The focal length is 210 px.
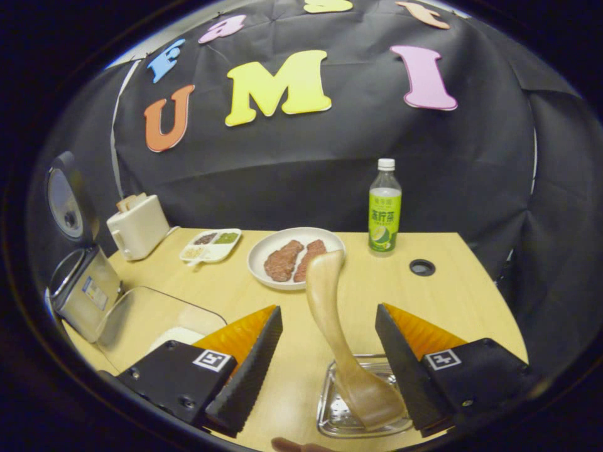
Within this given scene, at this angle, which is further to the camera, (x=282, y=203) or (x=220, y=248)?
(x=282, y=203)

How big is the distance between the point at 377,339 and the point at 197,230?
63.5 centimetres

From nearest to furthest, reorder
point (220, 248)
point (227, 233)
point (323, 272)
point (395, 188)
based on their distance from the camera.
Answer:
1. point (323, 272)
2. point (395, 188)
3. point (220, 248)
4. point (227, 233)

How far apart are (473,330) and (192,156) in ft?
3.046

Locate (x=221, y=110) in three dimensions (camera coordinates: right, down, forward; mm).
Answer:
(-292, -447, 543)

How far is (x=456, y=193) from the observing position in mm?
495

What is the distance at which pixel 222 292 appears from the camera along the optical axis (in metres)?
0.341

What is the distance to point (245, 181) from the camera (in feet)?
2.116

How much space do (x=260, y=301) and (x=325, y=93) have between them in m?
0.620

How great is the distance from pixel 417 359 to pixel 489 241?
81.1 centimetres

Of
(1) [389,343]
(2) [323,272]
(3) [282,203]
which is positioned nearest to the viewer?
(1) [389,343]

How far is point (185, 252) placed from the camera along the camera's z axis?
18.55 inches

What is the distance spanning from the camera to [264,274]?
36.4 cm

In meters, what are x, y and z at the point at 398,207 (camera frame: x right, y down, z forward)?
(0.178, -0.040, 0.340)

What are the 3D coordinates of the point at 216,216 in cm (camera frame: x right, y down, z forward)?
(-33.0, -4.0, 72.7)

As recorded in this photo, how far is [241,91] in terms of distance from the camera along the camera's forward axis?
19.82 inches

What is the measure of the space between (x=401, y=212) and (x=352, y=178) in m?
0.198

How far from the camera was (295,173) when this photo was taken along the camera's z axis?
1.974ft

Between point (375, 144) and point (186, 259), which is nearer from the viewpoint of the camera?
point (186, 259)

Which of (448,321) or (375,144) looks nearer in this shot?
(448,321)

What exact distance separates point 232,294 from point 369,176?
0.501m

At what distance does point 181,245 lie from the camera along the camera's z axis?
21.22 inches

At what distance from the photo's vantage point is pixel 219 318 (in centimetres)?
28.1
